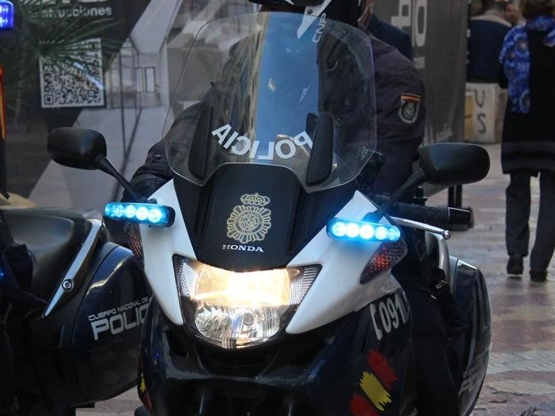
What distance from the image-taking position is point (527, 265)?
1144 cm

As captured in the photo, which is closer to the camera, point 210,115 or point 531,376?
point 210,115

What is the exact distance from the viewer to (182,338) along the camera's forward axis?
3.55m

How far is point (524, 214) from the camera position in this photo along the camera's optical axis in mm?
10767

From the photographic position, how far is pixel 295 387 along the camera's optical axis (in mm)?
3407

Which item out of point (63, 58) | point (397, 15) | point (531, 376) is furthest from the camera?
point (397, 15)

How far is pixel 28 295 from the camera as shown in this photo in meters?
4.67

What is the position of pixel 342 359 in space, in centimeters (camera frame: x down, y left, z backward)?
(33, -14, -350)

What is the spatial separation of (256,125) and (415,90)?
31.5 inches

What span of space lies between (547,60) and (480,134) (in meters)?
11.0

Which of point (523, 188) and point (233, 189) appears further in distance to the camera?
point (523, 188)

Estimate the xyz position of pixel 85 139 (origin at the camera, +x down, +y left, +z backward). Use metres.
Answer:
(-0.17, 0.46, -3.82)

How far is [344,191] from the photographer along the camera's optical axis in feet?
12.0

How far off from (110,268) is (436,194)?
10.5 meters

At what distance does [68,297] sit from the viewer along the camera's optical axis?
16.5ft

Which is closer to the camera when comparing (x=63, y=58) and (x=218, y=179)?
(x=218, y=179)

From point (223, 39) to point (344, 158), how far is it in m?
0.48

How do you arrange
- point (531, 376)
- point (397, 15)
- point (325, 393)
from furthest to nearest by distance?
1. point (397, 15)
2. point (531, 376)
3. point (325, 393)

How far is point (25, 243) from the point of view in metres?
5.09

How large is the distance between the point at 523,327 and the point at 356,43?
5.26 metres

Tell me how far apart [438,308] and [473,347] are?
1.71 ft

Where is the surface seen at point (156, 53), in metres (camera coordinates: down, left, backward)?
(-1.06, 0.83, -10.87)

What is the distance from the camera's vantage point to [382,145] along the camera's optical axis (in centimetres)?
421
